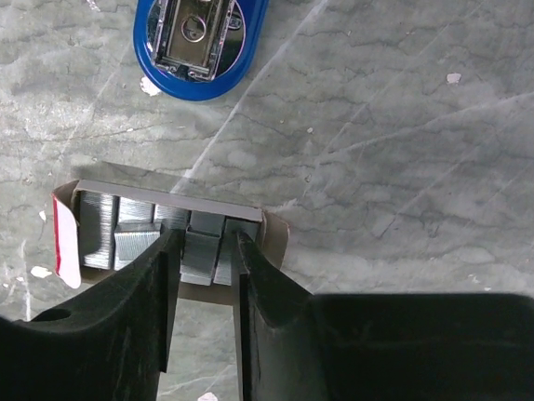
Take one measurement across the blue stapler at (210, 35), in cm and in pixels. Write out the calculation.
Real size ~ 3.7 cm
Endpoints: (134, 35), (258, 35)
Size in the image = 258 - 134 = 124 px
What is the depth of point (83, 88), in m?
0.134
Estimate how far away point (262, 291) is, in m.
0.088
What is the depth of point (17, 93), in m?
0.135
